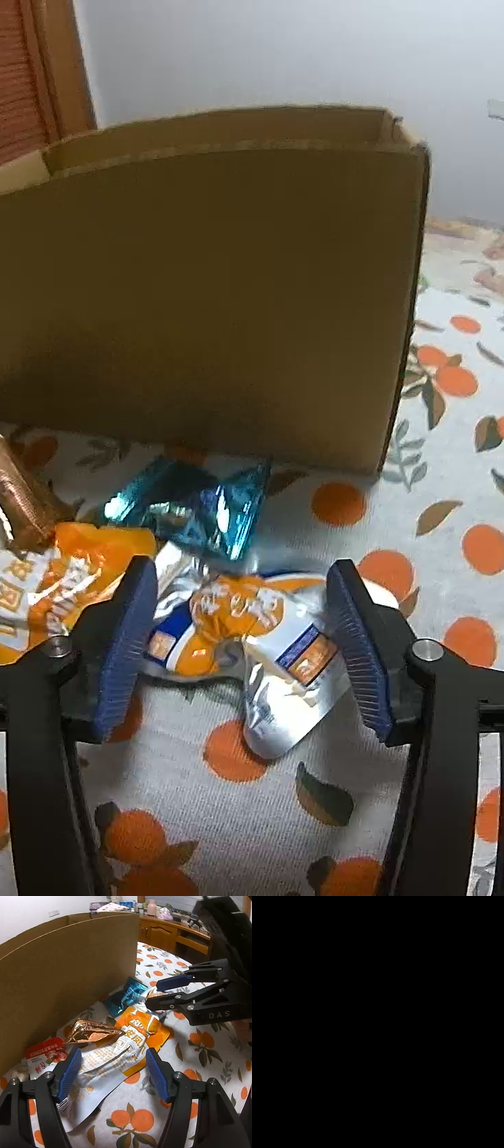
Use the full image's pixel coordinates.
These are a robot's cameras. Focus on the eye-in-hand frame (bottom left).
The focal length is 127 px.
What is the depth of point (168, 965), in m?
0.268
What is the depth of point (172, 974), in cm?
24.3
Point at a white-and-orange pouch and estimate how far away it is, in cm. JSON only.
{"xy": [113, 1057], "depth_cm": 12.3}
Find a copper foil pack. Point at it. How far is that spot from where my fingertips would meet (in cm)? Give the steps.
Where the fingertips would meet: at (114, 1050), depth ≈ 13.1 cm
Copper foil pack: at (91, 1031), depth ≈ 13.1 cm
Ahead = object depth - fingertip depth = 13.1 - 13.1 = 0.0 cm
Right of the fingertips ≈ -2.5 cm
Down from the fingertips ≈ -1.9 cm
Straight-line distance = √(ahead² + right² + down²) = √(0.0² + (-2.5)² + (-1.9)²) = 3.1 cm
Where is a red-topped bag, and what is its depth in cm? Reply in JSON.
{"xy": [44, 1051], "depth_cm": 13.0}
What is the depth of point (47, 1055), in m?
0.129
